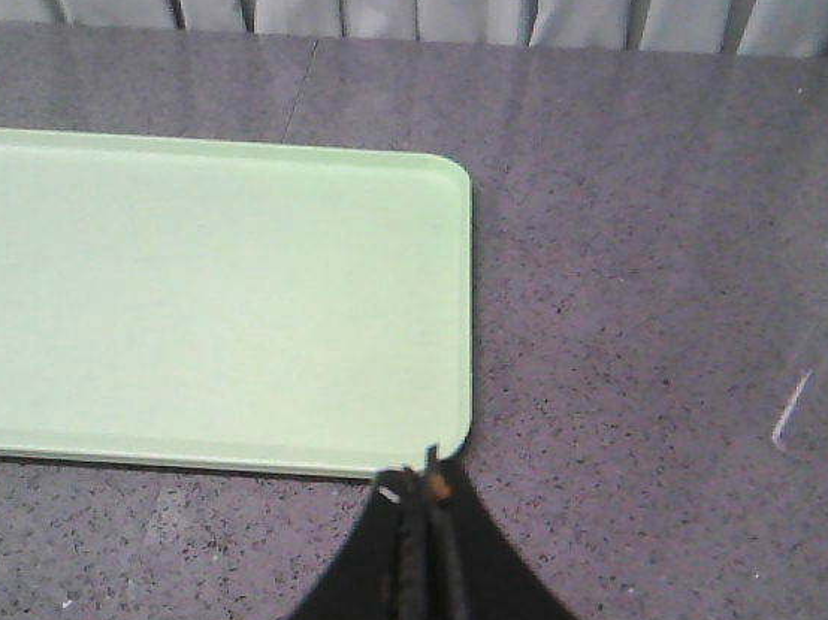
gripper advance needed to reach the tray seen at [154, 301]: 28 centimetres.
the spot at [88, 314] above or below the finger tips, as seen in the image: Above.
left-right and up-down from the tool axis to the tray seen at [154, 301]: Left: 14 centimetres, down: 6 centimetres.
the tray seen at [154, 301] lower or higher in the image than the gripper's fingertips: Higher.
